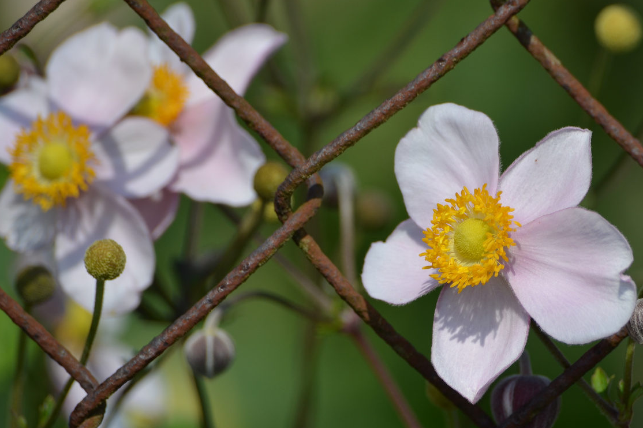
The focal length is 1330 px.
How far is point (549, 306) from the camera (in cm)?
25.3
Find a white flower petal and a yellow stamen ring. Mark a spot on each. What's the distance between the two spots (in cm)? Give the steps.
White flower petal: at (572, 274), depth: about 25.4 cm
Yellow stamen ring: at (469, 239), depth: about 25.8 cm
Gap across the image: about 2.1 cm
Depth gap = 25.8 - 25.4 = 0.4 cm
Distance = sqrt(gap across the image^2 + depth gap^2) = sqrt(2.1^2 + 0.4^2) = 2.1 cm
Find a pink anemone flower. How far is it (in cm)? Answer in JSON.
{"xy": [500, 246], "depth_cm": 26.0}
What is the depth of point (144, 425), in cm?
39.9
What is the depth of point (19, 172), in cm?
29.8
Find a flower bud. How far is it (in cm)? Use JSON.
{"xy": [517, 401], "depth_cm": 25.2}
